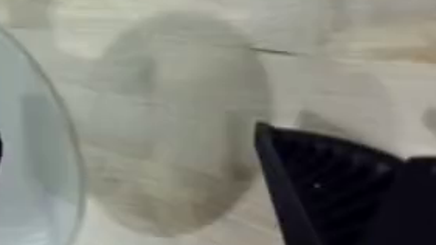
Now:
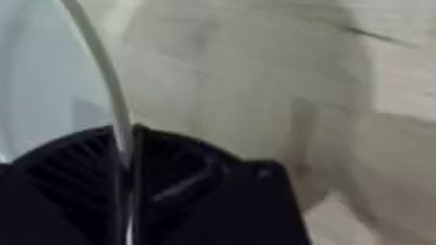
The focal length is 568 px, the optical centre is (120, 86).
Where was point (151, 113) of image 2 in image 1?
[111, 144]
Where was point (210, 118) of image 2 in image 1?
[160, 141]
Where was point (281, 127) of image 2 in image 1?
[217, 139]
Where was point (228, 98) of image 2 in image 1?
[172, 121]
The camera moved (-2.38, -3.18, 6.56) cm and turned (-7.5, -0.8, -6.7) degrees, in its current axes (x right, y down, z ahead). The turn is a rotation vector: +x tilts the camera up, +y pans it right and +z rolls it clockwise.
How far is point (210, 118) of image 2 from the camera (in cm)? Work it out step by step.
In image 1: (160, 141)
Lens distortion: small
Without the rotation = (160, 141) rotated by (7.5, 0.8, 6.7) degrees = (165, 71)
Disparity in y = 71 − 118 = -47 px
Pixels from centre = 71 − 86 = -15 px
Depth = (focal length × move down − pixels from centre × move ahead) ÷ disparity = (568 × (-3.18) − (-15) × 6.56) ÷ (-47) = (-1806.24 − (-98.4)) ÷ (-47) = -1707.84 ÷ (-47) = 36.3 cm
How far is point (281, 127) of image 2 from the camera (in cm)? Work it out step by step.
In image 1: (217, 139)
Lens distortion: small
Without the rotation = (217, 139) rotated by (7.5, 0.8, 6.7) degrees = (222, 76)
Disparity in x = 222 − 281 = -59 px
Pixels from centre = 222 − 120 = 102 px
Depth = (focal length × move right − pixels from centre × move ahead) ÷ disparity = (568 × (-2.38) − 102 × 6.56) ÷ (-59) = (-1351.84 − 669.12) ÷ (-59) = -2020.96 ÷ (-59) = 34.3 cm
